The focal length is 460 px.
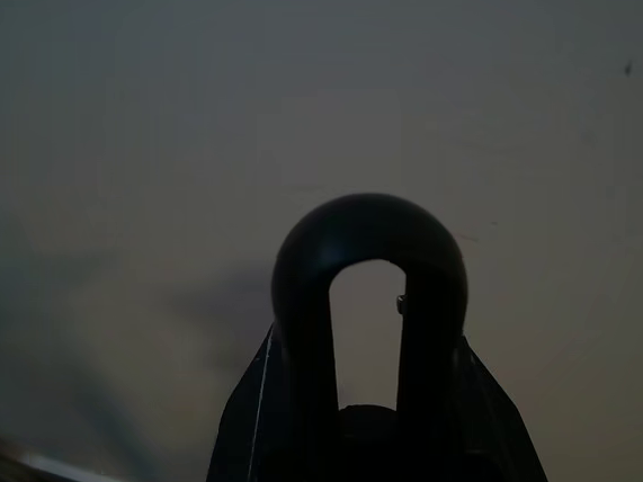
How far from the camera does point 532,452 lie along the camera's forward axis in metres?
0.070

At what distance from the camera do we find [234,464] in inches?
2.56

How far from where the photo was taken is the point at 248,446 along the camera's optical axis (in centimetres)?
6.7

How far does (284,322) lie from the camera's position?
7.4 centimetres

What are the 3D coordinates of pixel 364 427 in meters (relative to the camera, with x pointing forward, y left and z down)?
(0.080, -0.007, 0.032)

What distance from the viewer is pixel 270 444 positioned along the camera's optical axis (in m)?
0.067

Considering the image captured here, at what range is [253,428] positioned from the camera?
0.069 m

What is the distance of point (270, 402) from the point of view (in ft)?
0.235

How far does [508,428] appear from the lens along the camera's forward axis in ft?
0.232

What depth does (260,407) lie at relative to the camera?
0.234 ft
